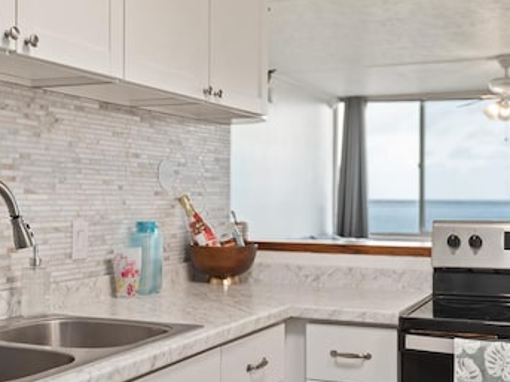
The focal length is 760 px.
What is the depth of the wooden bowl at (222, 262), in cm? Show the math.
Edge pixels: (188, 257), (256, 254)
True span ≈ 24.3 cm
Span in the image = √((256 - 188)² + (257 - 254)²) = 68 px
Distance from the camera = focal length · true span / span in the image = 760 · 24.3 / 68 = 271.6 cm
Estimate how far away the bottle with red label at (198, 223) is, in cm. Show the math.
Edge pixels: (181, 195), (210, 246)
True span ≈ 21.9 cm
Span in the image = √((210 - 181)² + (246 - 195)²) = 59 px
Distance from the camera = focal length · true span / span in the image = 760 · 21.9 / 59 = 282.1 cm
